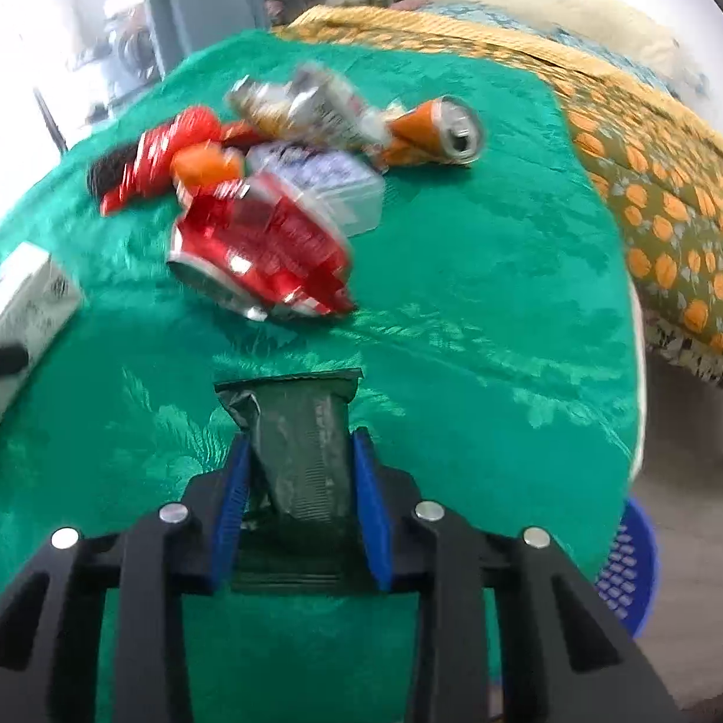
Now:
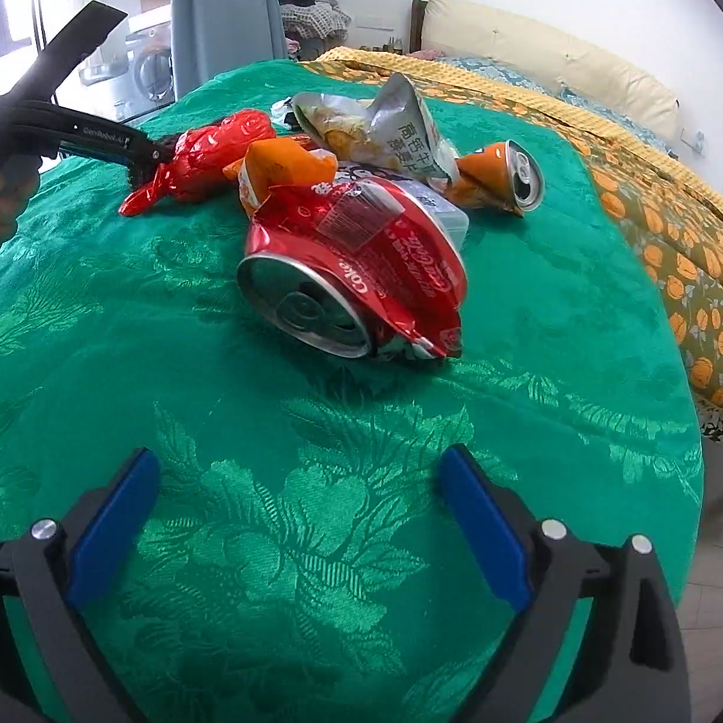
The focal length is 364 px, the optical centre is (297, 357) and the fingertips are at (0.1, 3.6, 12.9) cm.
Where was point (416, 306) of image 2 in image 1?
[302, 276]
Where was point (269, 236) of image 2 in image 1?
[183, 237]
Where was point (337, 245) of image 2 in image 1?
[237, 236]
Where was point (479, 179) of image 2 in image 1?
[412, 138]
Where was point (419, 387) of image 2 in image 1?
[319, 338]
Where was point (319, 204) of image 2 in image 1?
[221, 203]
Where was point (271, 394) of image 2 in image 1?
[201, 353]
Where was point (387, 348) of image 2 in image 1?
[280, 313]
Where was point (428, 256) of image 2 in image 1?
[308, 234]
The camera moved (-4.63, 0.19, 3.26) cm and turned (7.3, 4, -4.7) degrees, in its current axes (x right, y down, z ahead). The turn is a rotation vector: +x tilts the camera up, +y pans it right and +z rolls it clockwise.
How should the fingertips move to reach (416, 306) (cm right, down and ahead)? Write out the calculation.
Same point in image 1: (302, 276)
Lens distortion: small
Corrected for the turn = (302, 276) rotated by (-7.3, -4, 4.7) degrees = (281, 323)
Shift in x = 281 - 416 = -135 px
Pixels from centre = 281 - 297 = -16 px
Depth = (focal length · move right - pixels from centre · move ahead) / shift = (364 · (-4.63) - (-16) · 3.26) / (-135) = (-1685.32 - (-52.16)) / (-135) = -1633.16 / (-135) = 12.1 cm
Right of the camera ≈ 4.1 cm
Down from the camera ≈ -1.8 cm
From the fingertips = (right, down, depth) - fingertips = (4.1, -1.8, 12.1) - (0.1, 3.6, 12.9) = (4.0, -5.4, -0.8) cm
Between the fingers? no
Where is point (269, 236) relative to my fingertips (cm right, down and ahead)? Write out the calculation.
Same point in image 1: (183, 237)
Lens distortion: too large to triangulate
Estimated depth ≈ 11.2 cm
Right of the camera ≈ -0.9 cm
Down from the camera ≈ -3.9 cm
From the fingertips = (right, down, depth) - fingertips = (-0.9, -3.9, 11.2) - (0.1, 3.6, 12.9) = (-1.0, -7.5, -1.7) cm
Between the fingers? no
